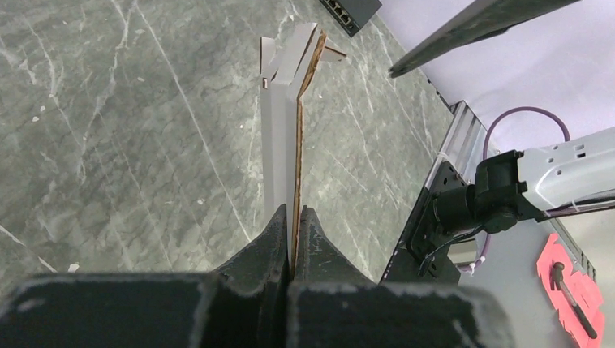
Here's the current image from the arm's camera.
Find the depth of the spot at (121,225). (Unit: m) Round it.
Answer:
0.29 m
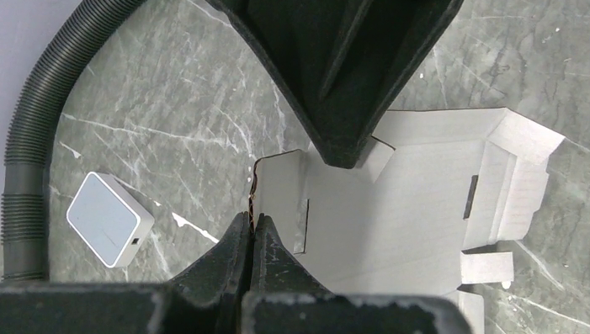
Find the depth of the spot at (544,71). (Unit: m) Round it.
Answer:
0.28 m
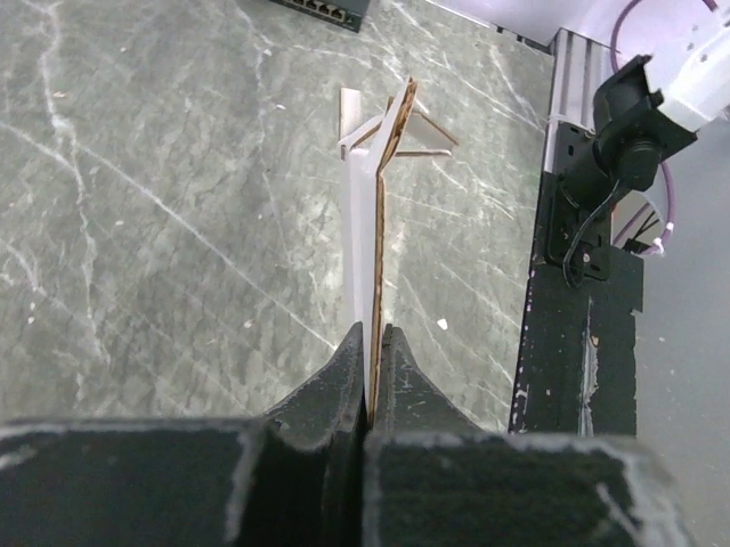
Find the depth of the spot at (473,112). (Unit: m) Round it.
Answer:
0.55 m
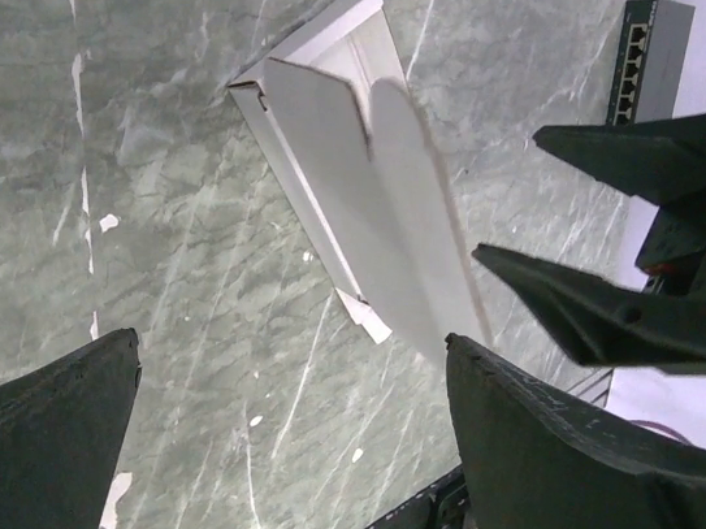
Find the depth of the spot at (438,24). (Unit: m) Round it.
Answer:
0.33 m
